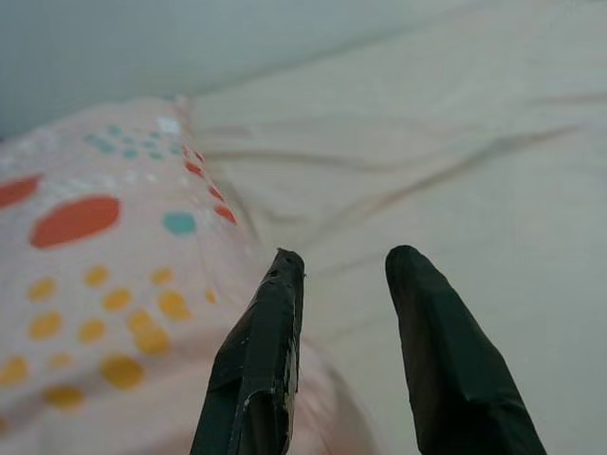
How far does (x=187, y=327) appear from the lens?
158mm

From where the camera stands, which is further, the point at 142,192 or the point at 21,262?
the point at 142,192

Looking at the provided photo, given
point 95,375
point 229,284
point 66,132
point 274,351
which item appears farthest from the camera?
point 66,132

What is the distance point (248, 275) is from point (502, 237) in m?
0.232

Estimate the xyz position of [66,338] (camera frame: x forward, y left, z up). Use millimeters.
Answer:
(154, 96, -46)

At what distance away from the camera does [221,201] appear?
0.290 meters

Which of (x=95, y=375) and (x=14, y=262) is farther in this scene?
(x=14, y=262)

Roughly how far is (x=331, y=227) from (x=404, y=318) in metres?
0.259

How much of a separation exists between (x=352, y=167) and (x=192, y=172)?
0.182m

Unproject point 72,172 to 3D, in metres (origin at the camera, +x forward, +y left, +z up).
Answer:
(0.253, 0.153, 0.035)

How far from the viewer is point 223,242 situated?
22.2 centimetres

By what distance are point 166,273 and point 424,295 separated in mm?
139

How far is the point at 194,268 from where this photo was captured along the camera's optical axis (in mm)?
195

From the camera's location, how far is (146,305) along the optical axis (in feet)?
0.542

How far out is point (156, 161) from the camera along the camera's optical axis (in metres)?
0.278

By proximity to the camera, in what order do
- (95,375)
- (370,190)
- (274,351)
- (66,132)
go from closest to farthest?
(274,351)
(95,375)
(66,132)
(370,190)

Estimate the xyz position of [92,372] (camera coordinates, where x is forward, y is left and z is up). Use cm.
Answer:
(14.6, 8.1, -5.6)

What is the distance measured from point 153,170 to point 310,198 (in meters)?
0.159

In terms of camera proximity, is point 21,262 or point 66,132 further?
point 66,132

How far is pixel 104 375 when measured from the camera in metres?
0.146

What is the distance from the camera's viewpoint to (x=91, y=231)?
19.8 cm

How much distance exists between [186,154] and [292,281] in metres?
0.262

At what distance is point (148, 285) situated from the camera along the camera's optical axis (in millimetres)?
174
